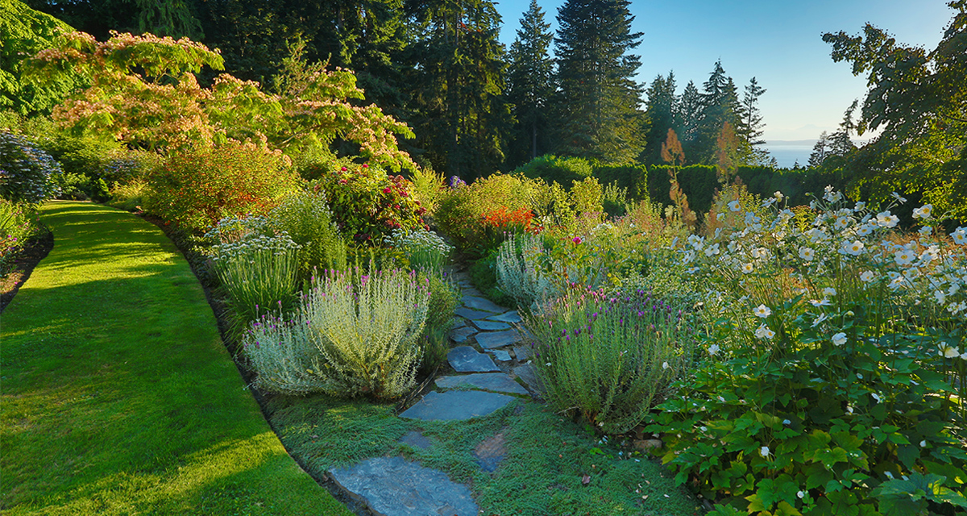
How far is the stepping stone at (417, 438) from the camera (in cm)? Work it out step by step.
Endpoints: (401, 437), (431, 444)
Actual size ≈ 16.8 cm
Size in pixels = √((431 − 401)² + (444 − 437)²) = 31 px
Focal length ≈ 460 px
Depth = focal length × actual size ÷ size in pixels = 460 × 16.8 ÷ 31 = 249.3 cm
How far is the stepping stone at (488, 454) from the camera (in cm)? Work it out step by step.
Endpoints: (477, 462), (505, 444)
Actual size ≈ 17.5 cm
Size in pixels = √((505 − 477)² + (462 − 444)²) = 33 px
Depth = focal length × actual size ÷ size in pixels = 460 × 17.5 ÷ 33 = 243.9 cm
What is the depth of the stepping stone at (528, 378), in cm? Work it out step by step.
Endpoints: (527, 363), (537, 390)
Actual size ≈ 20.9 cm
Size in pixels = √((537 − 527)² + (390 − 363)²) = 29 px
Depth = focal length × actual size ÷ size in pixels = 460 × 20.9 ÷ 29 = 331.5 cm
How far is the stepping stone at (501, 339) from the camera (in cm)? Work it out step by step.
Endpoints: (477, 341), (521, 337)
Actual size ≈ 38.8 cm
Size in pixels = √((521 − 477)² + (341 − 337)²) = 44 px
Depth = focal length × actual size ÷ size in pixels = 460 × 38.8 ÷ 44 = 405.6 cm
